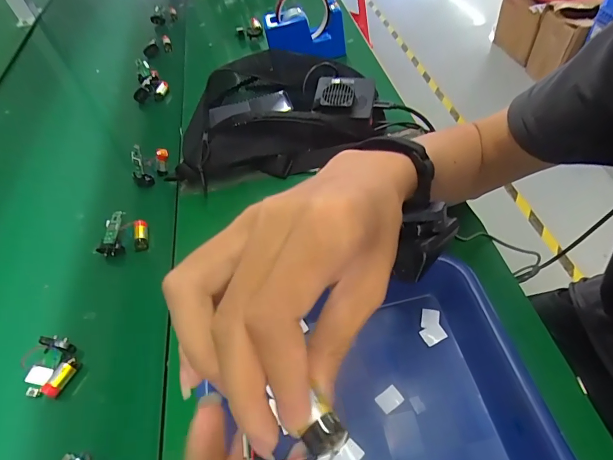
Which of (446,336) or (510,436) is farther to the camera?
(446,336)

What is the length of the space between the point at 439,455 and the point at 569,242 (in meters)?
0.351

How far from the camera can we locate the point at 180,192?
51.5 cm

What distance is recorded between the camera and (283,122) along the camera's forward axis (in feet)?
1.554

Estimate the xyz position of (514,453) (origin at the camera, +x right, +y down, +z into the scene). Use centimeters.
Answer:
(15.1, 16.2, 27.4)

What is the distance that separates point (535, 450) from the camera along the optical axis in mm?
267

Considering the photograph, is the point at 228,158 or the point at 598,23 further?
the point at 598,23

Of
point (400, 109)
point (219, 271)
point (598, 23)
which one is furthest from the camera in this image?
point (598, 23)

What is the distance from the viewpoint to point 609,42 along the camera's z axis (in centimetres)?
24.0

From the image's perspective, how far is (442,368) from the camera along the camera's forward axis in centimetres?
32.1

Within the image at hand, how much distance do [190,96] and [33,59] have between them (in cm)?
48.9

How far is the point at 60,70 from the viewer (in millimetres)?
1070

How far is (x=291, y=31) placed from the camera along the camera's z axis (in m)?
0.656

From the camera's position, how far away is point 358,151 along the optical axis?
23.9 centimetres

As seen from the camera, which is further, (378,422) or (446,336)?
(446,336)

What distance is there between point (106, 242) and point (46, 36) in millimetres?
895

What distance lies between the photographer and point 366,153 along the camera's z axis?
0.769 feet

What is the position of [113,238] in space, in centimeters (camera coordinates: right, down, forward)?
(-23.1, 1.0, 45.2)

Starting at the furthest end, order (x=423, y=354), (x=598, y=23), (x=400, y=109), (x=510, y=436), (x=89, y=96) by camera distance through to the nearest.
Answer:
(x=598, y=23)
(x=89, y=96)
(x=400, y=109)
(x=423, y=354)
(x=510, y=436)

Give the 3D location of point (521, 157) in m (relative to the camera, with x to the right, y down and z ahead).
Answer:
(0.189, -0.064, 0.333)

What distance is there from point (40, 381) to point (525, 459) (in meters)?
0.425

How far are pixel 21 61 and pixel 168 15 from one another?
45.4 cm

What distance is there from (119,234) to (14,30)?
90.4 centimetres
